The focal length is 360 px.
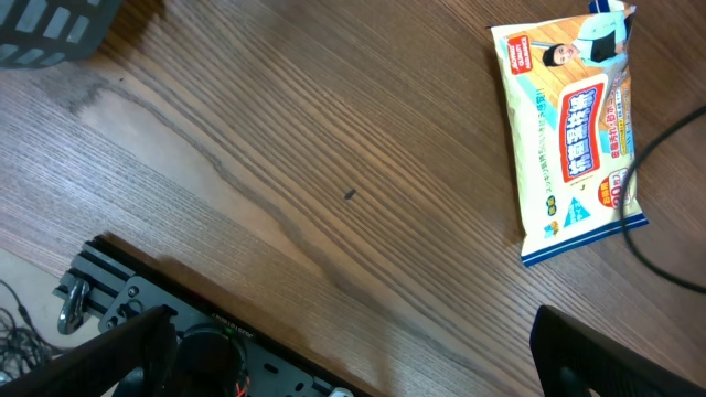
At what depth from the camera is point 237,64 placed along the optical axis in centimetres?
31.2

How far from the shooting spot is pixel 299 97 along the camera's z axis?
1.056ft

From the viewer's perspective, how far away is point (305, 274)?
1.172 feet

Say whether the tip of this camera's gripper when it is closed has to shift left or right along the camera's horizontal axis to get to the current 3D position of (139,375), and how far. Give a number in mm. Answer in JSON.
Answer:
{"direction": "left", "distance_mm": 49}

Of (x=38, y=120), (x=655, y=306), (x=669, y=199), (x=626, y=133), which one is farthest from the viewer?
(x=655, y=306)

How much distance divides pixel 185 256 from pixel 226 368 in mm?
117

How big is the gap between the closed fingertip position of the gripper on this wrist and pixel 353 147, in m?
0.254

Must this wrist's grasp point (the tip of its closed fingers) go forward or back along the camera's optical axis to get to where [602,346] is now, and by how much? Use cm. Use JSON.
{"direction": "back", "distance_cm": 2.6}

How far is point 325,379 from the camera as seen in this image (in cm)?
35.4

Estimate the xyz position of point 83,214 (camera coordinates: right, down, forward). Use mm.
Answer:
(-250, 14, 327)

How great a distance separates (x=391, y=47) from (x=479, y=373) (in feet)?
1.170

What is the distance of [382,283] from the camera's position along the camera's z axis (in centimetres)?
36.6

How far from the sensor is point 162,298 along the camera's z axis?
323 millimetres

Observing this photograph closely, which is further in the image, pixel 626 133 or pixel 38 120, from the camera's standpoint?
pixel 626 133

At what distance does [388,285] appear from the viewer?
36.7 cm

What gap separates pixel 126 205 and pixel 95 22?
15.3 centimetres

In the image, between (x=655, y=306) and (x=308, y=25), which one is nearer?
(x=308, y=25)

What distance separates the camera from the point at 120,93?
0.309m

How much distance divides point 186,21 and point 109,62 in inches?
2.95

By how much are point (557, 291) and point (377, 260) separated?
0.202 metres

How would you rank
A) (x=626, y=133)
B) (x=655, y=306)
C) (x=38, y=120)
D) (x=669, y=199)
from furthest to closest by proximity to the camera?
(x=655, y=306) > (x=669, y=199) > (x=626, y=133) > (x=38, y=120)

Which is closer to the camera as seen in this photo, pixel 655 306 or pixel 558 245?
pixel 558 245

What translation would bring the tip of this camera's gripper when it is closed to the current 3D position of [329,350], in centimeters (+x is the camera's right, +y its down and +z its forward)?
(-2.5, 12.5, 28.2)

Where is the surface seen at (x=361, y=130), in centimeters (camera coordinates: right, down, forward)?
(0.7, -6.4, 33.2)

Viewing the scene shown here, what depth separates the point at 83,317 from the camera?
12.98 inches

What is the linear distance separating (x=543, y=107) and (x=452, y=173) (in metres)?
0.095

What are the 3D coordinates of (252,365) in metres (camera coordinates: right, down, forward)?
(-0.093, 0.151, 0.324)
